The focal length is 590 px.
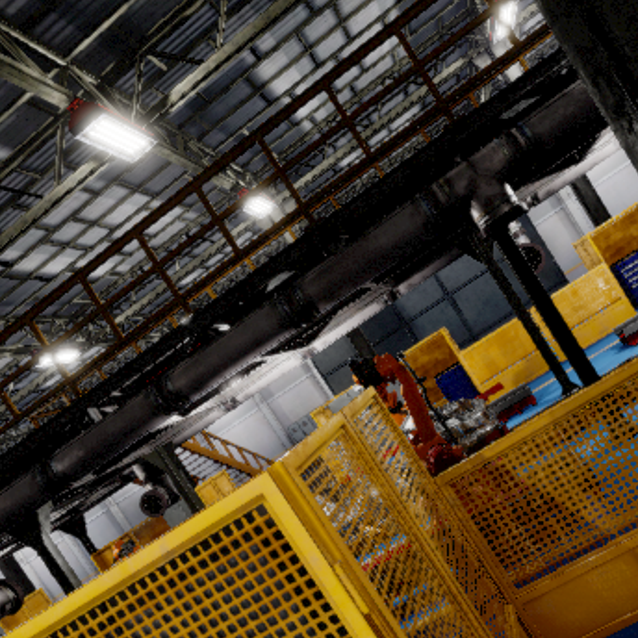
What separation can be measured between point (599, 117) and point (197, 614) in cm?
628

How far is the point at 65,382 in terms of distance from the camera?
8433mm

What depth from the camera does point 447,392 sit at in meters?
15.5

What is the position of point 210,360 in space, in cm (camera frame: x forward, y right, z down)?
(732, -128, 55)

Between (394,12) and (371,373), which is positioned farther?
(394,12)

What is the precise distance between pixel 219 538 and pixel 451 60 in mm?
20410

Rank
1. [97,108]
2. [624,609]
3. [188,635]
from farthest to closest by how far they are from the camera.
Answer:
[97,108], [624,609], [188,635]

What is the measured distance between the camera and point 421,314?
23144 mm

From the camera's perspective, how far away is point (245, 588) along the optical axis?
211 cm

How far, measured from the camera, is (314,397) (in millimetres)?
34228

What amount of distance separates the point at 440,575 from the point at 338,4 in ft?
44.0

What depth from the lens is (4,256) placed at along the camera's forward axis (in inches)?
589

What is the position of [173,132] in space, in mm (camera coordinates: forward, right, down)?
(14035, -3069, -3904)

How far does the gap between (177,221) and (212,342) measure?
1210 centimetres

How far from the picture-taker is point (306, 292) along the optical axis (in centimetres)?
701

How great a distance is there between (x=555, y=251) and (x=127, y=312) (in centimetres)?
2179

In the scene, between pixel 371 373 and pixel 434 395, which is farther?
pixel 434 395

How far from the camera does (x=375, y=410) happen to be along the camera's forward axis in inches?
145

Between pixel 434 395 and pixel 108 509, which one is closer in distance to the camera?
pixel 434 395

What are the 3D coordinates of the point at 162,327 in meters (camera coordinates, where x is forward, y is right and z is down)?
(25.51, -6.35, 0.55)

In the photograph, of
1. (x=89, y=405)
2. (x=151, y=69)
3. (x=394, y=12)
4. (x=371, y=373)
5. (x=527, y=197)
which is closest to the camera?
(x=371, y=373)

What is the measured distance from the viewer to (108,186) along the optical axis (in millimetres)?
14697

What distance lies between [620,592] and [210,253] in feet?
55.6
